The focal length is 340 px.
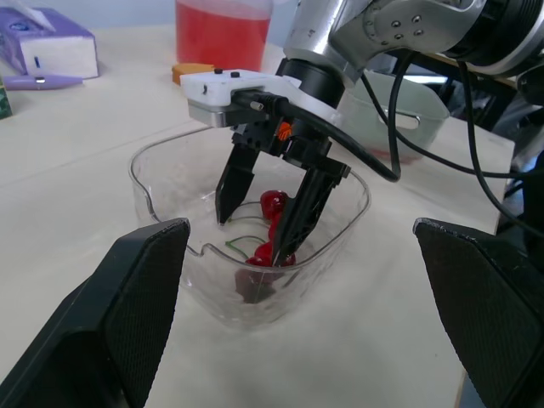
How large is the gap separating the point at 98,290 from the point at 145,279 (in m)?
0.010

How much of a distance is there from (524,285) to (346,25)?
0.194 metres

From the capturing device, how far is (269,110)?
17.9 centimetres

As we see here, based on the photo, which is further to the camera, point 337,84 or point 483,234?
point 337,84

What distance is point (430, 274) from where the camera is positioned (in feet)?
0.309

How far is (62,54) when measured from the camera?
44.6 cm

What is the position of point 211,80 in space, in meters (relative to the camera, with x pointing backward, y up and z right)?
(-0.172, 0.065, -0.033)

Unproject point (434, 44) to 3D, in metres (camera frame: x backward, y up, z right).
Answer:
(-0.216, 0.105, 0.104)

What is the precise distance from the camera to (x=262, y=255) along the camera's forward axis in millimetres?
261

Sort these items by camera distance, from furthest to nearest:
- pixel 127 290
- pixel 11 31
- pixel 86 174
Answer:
pixel 11 31
pixel 86 174
pixel 127 290

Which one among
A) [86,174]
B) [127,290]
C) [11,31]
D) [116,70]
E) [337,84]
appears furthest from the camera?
[116,70]

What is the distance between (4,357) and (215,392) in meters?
0.118

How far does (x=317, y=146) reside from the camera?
213mm

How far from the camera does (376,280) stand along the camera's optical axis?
28.8 cm

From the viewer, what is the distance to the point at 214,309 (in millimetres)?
232

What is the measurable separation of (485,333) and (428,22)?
0.198 metres

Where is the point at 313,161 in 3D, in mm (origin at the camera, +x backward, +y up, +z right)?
(-214, 28, 24)

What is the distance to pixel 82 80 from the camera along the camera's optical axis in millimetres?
463

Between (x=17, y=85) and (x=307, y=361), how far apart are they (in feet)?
1.546

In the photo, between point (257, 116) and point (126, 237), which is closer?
point (126, 237)

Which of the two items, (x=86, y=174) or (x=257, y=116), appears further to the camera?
(x=86, y=174)

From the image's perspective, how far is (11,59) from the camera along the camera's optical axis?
1.455 ft
